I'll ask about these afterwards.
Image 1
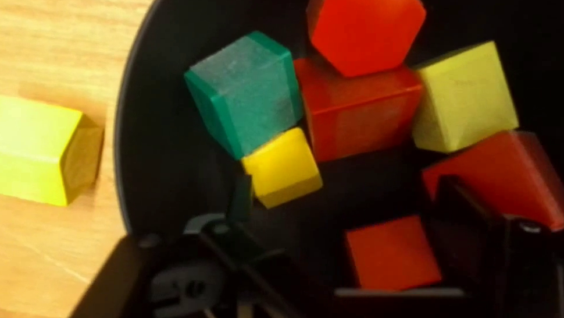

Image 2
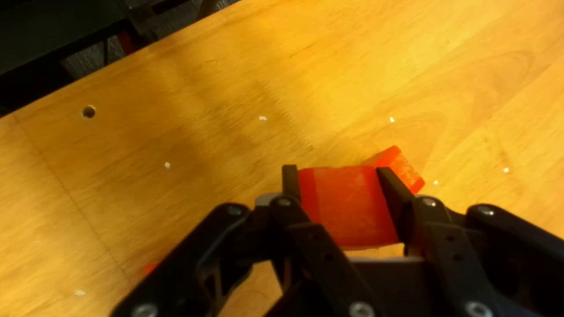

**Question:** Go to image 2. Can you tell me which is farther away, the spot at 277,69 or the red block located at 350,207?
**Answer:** spot at 277,69

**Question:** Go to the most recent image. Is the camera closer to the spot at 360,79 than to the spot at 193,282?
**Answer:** no

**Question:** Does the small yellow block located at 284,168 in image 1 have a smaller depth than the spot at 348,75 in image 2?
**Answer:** yes

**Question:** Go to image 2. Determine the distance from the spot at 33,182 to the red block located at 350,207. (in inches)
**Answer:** 8.4

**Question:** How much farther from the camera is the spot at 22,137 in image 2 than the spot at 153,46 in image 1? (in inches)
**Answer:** 3.6

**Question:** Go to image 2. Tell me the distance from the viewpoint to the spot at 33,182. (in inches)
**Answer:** 8.6

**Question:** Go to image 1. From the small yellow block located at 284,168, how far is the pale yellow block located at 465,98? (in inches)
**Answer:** 2.8

